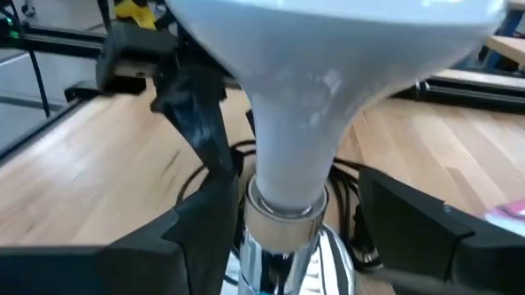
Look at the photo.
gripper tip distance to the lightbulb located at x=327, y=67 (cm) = 6.0
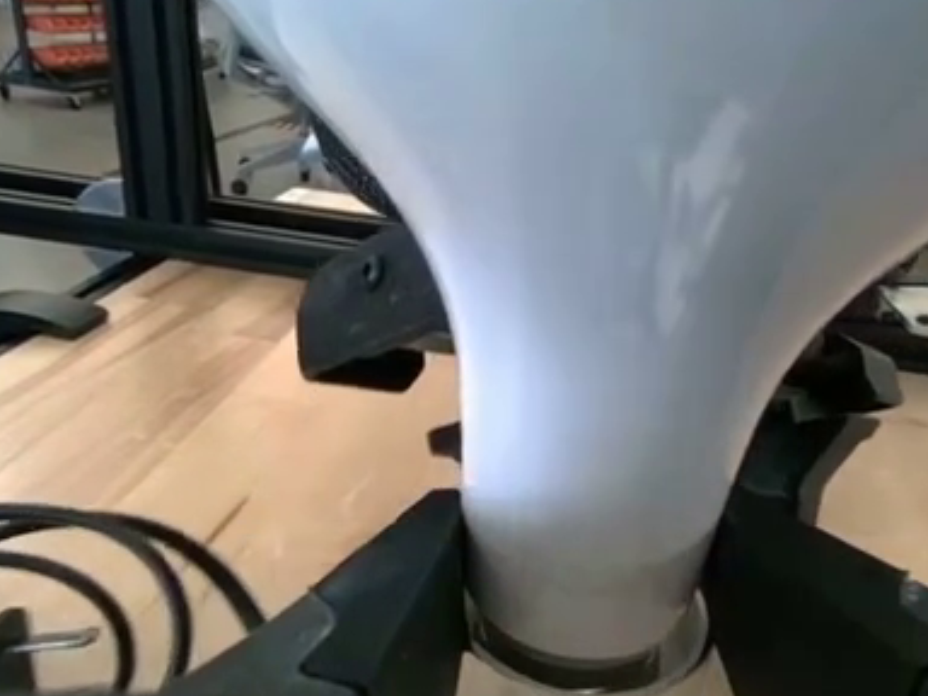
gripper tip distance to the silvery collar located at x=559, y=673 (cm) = 2.1
